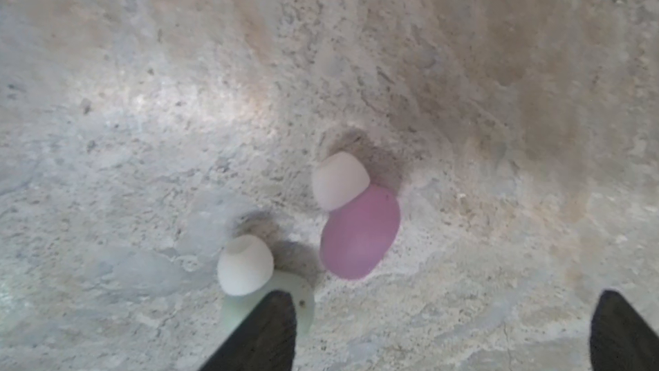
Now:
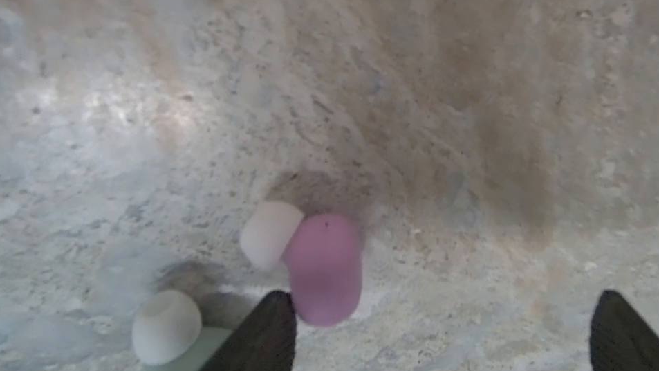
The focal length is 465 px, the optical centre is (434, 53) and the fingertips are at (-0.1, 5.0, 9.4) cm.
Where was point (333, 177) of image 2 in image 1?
[391, 141]
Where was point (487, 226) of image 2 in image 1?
[526, 194]
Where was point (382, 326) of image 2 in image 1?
[427, 283]
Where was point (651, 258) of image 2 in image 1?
out of view
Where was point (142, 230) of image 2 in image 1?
[228, 179]
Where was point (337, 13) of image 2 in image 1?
out of view
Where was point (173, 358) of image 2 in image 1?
[251, 291]
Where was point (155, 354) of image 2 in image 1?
[236, 287]
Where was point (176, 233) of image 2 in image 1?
[256, 184]
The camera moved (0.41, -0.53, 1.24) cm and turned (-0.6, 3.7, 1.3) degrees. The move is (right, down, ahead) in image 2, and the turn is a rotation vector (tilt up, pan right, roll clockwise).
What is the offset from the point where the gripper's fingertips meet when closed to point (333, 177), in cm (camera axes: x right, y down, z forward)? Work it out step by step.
Same point in image 1: (391, 141)
Lens distortion: small
Corrected for the turn = (391, 141) rotated by (0.6, -3.7, -1.3) degrees = (363, 138)
Parallax in y = 138 − 177 = -39 px
Pixels from centre = 138 − 53 = 85 px
Depth = (focal length × move down − pixels from centre × move ahead) ÷ parallax = (465 × (-0.53) − 85 × 1.24) ÷ (-39) = (-246.45 − 105.4) ÷ (-39) = -351.85 ÷ (-39) = 9.0 cm
Right of the camera ≈ -1.9 cm
Down from the camera ≈ 2.2 cm
From the fingertips = (right, down, depth) − fingertips = (-1.9, 2.2, 9.0) − (-0.1, 5.0, 9.4) = (-1.8, -2.8, -0.4) cm
Between the fingers? no
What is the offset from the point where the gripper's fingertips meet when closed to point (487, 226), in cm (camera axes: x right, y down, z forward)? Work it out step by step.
Same point in image 1: (526, 194)
Lens distortion: small
Corrected for the turn = (526, 194) rotated by (0.6, -3.7, -1.3) degrees = (498, 185)
Parallax in y = 185 − 226 = -41 px
Pixels from centre = 185 − 53 = 132 px
Depth = (focal length × move down − pixels from centre × move ahead) ÷ parallax = (465 × (-0.53) − 132 × 1.24) ÷ (-41) = (-246.45 − 163.68) ÷ (-41) = -410.13 ÷ (-41) = 10.0 cm
Right of the camera ≈ 1.2 cm
Down from the camera ≈ 3.5 cm
From the fingertips = (right, down, depth) − fingertips = (1.2, 3.5, 10.0) − (-0.1, 5.0, 9.4) = (1.3, -1.5, 0.6) cm
Between the fingers? maybe
